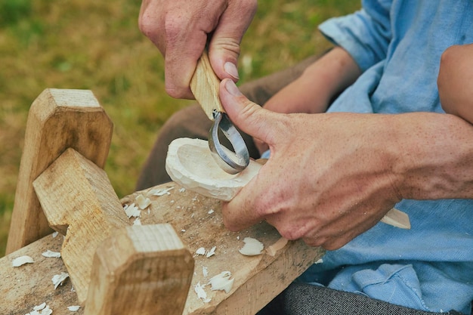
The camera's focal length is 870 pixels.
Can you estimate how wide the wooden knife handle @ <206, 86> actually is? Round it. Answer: Approximately 3 centimeters
